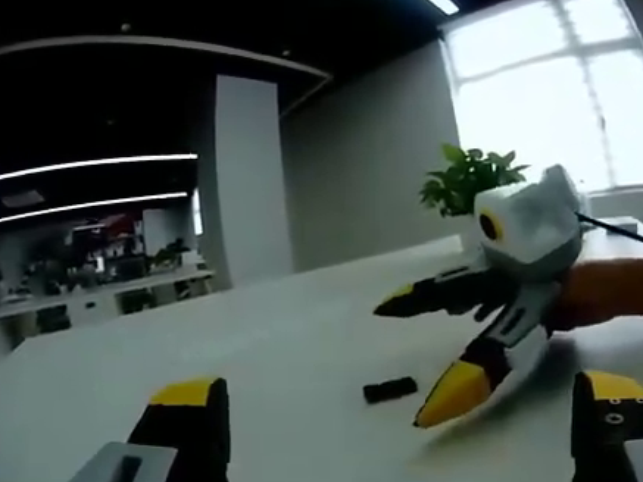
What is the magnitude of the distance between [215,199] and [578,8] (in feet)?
10.852

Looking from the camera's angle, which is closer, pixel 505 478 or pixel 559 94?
pixel 505 478

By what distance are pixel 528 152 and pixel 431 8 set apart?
1570 millimetres

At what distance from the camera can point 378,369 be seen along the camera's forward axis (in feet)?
0.861

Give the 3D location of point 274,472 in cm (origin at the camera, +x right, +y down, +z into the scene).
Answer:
(-3.5, 13.1, 14.1)

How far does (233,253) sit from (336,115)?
70.65 inches

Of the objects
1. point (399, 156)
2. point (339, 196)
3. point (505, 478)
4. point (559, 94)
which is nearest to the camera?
point (505, 478)

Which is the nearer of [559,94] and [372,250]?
[559,94]

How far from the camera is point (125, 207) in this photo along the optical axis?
184.65 inches

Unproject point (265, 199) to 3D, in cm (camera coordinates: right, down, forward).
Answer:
(-51.9, -37.5, 280.3)

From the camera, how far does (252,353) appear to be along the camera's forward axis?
1.175 ft

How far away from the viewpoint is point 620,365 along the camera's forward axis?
136 millimetres

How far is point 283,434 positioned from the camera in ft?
0.598

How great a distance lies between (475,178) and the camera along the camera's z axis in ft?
2.654

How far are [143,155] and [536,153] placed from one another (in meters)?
5.104

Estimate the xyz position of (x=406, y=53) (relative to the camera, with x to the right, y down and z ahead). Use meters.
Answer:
(0.701, -1.734, 2.408)

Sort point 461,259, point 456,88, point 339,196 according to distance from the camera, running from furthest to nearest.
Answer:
point 339,196 > point 456,88 > point 461,259

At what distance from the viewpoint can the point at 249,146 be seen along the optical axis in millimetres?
2731

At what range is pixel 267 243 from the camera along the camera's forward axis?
2777mm

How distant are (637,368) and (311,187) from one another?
11.636 feet

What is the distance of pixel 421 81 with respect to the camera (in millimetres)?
2338

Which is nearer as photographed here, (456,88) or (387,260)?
(387,260)

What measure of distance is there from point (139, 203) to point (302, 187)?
10.646 feet
